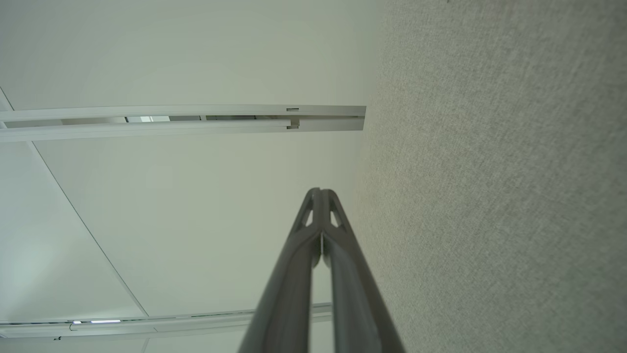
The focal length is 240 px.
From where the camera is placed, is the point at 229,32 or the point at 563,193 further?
the point at 229,32

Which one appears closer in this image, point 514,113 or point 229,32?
point 514,113

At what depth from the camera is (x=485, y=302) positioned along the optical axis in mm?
157

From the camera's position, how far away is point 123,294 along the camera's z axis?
0.750 meters

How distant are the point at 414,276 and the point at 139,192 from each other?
61.1cm

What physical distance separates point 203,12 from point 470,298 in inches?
20.97

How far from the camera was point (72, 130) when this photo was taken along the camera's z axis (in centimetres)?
47.6

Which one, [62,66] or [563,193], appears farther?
[62,66]

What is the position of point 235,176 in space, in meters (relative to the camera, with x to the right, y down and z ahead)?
(-0.178, 0.003, 0.562)

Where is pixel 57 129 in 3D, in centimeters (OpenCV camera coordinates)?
(-52.1, -9.5, 47.1)

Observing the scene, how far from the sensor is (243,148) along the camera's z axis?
0.528 m

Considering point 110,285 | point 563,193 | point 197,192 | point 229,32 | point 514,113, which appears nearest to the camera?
point 563,193

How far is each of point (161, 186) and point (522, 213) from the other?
64.1 cm

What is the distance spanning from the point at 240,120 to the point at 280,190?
0.193 m

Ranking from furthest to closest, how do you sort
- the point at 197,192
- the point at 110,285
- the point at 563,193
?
1. the point at 110,285
2. the point at 197,192
3. the point at 563,193

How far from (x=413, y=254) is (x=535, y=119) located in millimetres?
176

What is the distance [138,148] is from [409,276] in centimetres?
56.9

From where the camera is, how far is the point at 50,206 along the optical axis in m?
0.562

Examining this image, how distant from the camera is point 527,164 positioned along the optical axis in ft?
0.417

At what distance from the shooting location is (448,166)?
0.193 m

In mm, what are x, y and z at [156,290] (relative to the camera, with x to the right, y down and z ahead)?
(-494, 368, 756)

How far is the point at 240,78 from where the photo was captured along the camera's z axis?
460 mm

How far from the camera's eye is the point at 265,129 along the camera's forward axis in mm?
499
